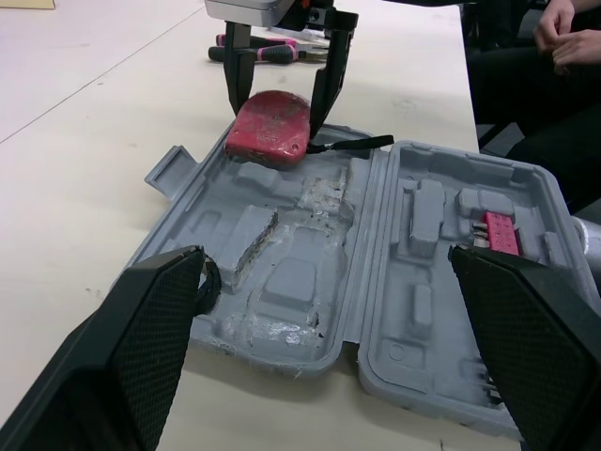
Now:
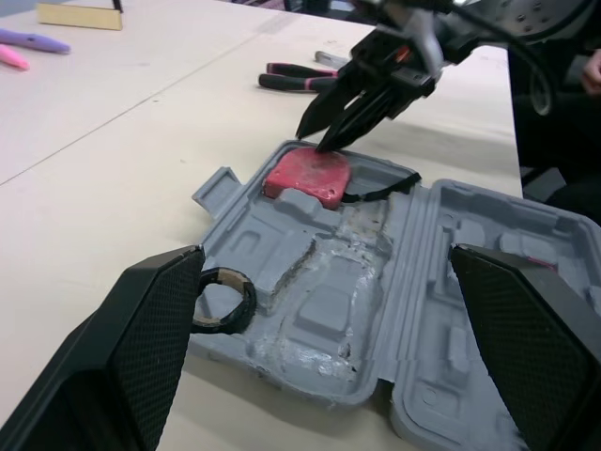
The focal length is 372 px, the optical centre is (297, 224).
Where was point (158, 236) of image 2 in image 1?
[114, 224]
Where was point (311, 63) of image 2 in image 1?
[262, 32]
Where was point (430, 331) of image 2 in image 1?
[395, 291]
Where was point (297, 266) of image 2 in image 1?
[259, 240]
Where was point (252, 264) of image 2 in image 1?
[213, 243]
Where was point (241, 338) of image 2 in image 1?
[207, 319]
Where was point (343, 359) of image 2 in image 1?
[311, 328]
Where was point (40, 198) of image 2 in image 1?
out of view
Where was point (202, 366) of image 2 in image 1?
hidden
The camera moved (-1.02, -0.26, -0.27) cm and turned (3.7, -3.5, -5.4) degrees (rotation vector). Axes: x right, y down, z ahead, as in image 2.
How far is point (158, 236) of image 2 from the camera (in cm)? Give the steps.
Same point in image 1: (114, 224)
Lens distortion: small
Without the rotation = (114, 224) rotated by (-3.7, 3.5, 5.4) degrees = (141, 232)
Disparity in x = 141 - 158 = -17 px
Pixels from centre = 141 - 297 = -156 px
Depth = (focal length × move right - pixels from centre × move ahead) / disparity = (372 × (-1.02) - (-156) × (-0.27)) / (-17) = (-379.44 - 42.12) / (-17) = -421.56 / (-17) = 24.8 cm
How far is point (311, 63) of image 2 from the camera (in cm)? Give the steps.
Same point in image 1: (262, 32)
Lens distortion: small
Without the rotation = (262, 32) rotated by (-3.7, 3.5, 5.4) degrees = (302, 61)
Disparity in x = 302 - 311 = -9 px, too small to triangulate
Estimated depth ≈ 52.6 cm
